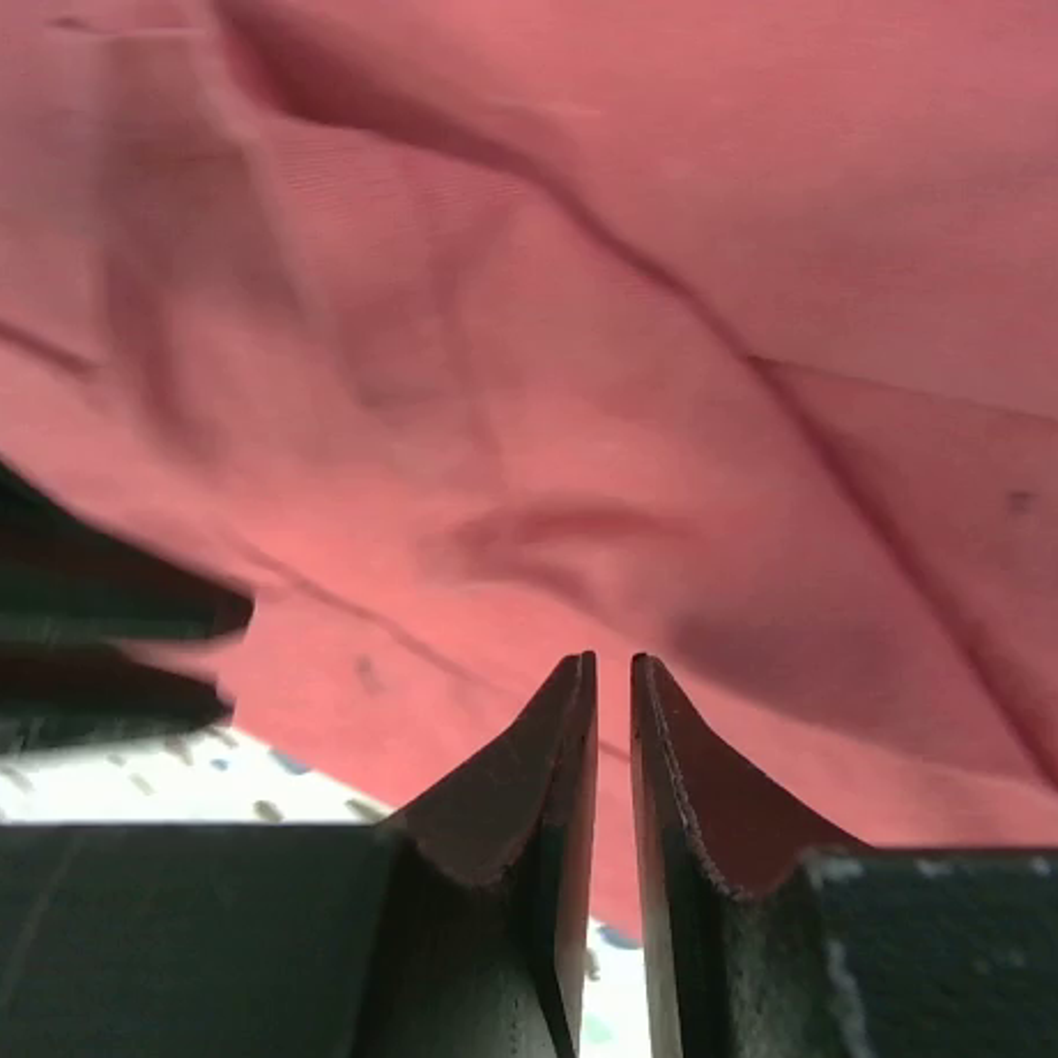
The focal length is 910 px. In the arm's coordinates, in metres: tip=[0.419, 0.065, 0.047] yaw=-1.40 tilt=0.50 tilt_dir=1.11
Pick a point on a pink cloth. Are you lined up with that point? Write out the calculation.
Pink cloth: at (859, 357)
Going straight down, the gripper lands at: (666, 594)
Gap right in the image ≈ 0.028 m
Gap up in the image ≈ 0.049 m
Image right, in the arm's axes = (cos(yaw), sin(yaw)) = (cos(-1.40), sin(-1.40)) = (0.170, -0.985)
Image up, in the arm's axes = (-sin(yaw), cos(yaw)) = (0.985, 0.170)
Move = gap right × image right + gap up × image up = 0.028 × (0.170, -0.985) + 0.049 × (0.985, 0.170) = (0.053, -0.019) m
Goal = tip + move = (0.419, 0.065) + (0.053, -0.019) = (0.472, 0.046) m
Length of the move = √(0.053² + (-0.019)²) = 0.056 m
Lined up (within 0.02 m)? 0.056 ≥ 0.02, so no
